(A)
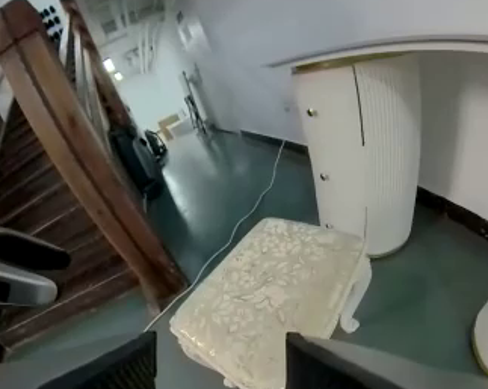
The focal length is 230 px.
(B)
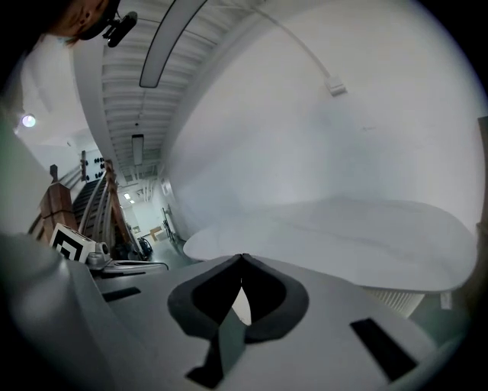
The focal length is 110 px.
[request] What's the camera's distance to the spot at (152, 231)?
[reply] 341.8cm
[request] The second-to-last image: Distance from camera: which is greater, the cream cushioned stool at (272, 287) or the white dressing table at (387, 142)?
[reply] the white dressing table
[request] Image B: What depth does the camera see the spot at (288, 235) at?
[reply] 39.5cm
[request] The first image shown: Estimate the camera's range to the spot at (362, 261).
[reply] 40.0cm
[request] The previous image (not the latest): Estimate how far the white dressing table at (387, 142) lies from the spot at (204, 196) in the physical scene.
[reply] 133.4cm
